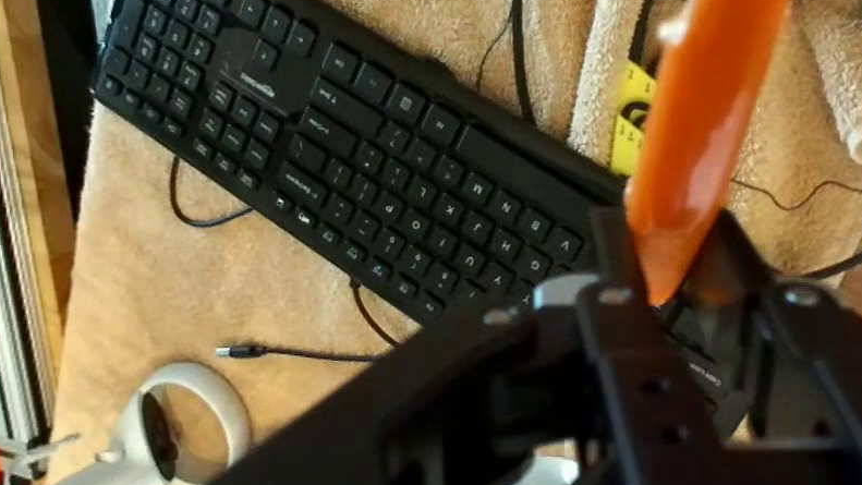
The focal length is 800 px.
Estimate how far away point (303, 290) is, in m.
0.533
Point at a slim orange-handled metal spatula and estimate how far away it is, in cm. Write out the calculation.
Position in the image: (718, 57)
Edge pixels: (661, 49), (764, 81)
Size in pixels = √((764 − 661)² + (81 − 49)²) = 108 px
Physical size ≈ 1.8 cm
Distance = focal length × physical size ÷ size in pixels = 800 × 1.8 ÷ 108 = 13.3 cm
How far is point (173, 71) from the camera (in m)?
0.501
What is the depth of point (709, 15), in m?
0.124
